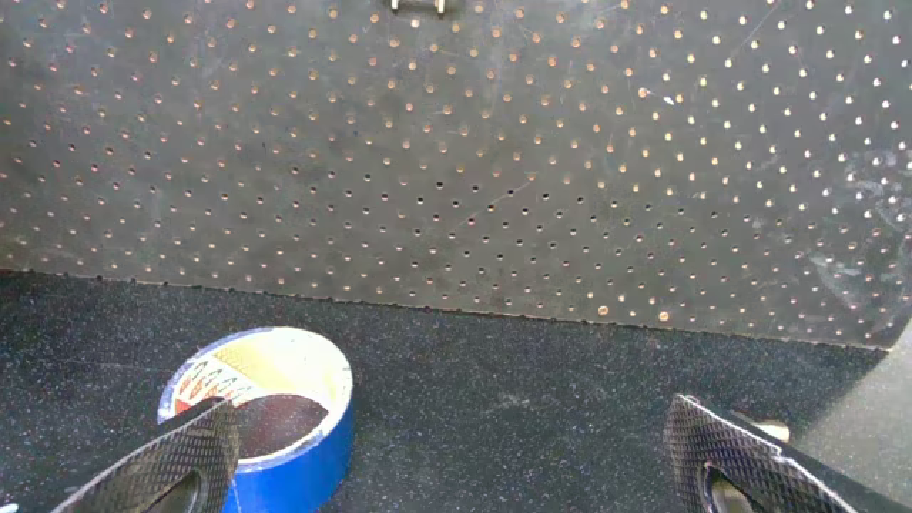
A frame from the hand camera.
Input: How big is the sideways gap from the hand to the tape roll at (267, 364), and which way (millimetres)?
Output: left 112
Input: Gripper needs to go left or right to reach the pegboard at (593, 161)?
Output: right
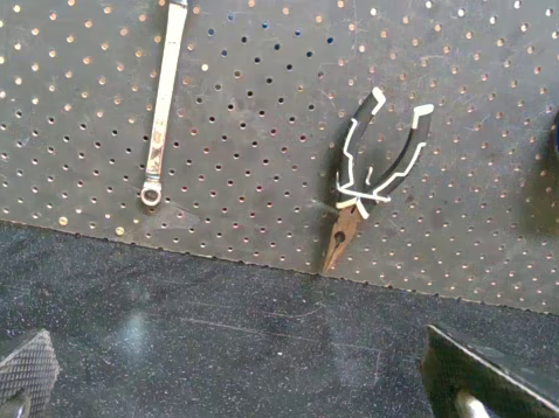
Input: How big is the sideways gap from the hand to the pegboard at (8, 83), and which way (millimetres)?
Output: left 189
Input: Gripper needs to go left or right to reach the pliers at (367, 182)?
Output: right
